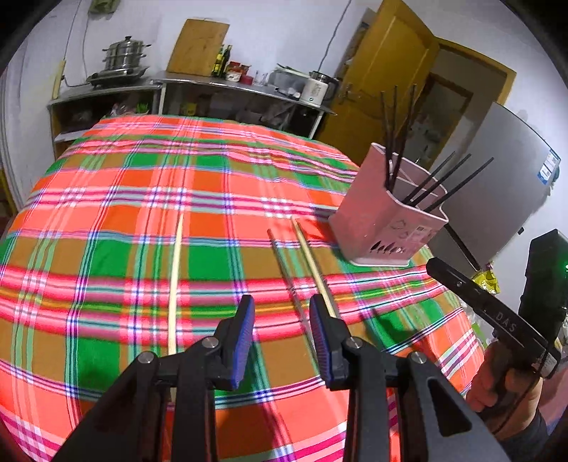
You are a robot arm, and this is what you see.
Question: Say the depth of the spot at (192, 66). In cm, please. A rough figure will do. Tell me briefly.
Answer: Roughly 99 centimetres.

Question: What is the depth value of the spot at (242, 386) (cm)? A rough figure will do. Tell me briefly.
Answer: Looks like 14 centimetres.

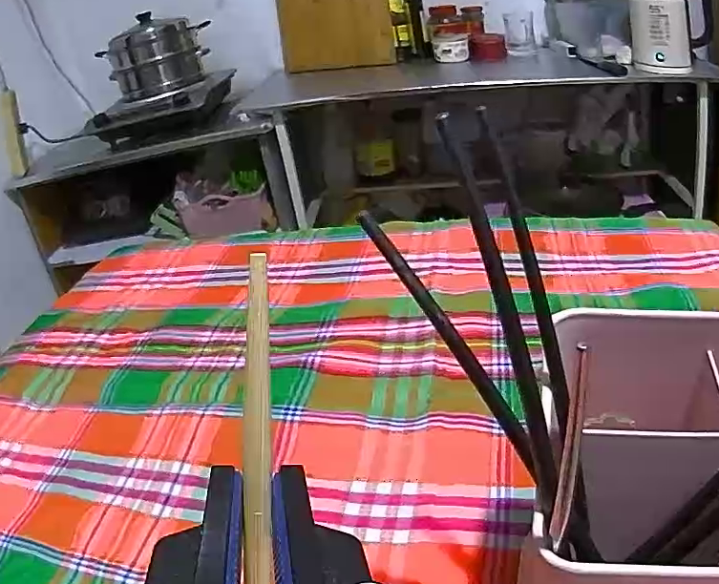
Question: Say the depth of the spot at (41, 537). In cm, please. A rough figure will do. Tell me briefly.
Answer: Roughly 31 centimetres.

Question: What is the depth value of the spot at (389, 515) (cm)? A rough figure will do. Tell me briefly.
Answer: Looks like 31 centimetres.

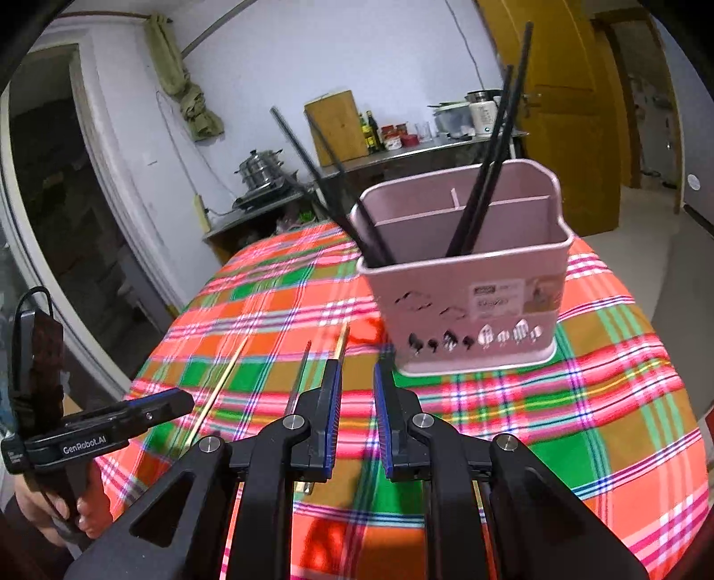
Question: Say the depth of the spot at (442, 445). In cm, please. A rough figure will do. Tell me briefly.
Answer: Roughly 7 centimetres.

Question: What is the depth value of the spot at (356, 295) (cm)? A rough figure will do. Tell me briefly.
Answer: Looks like 35 centimetres.

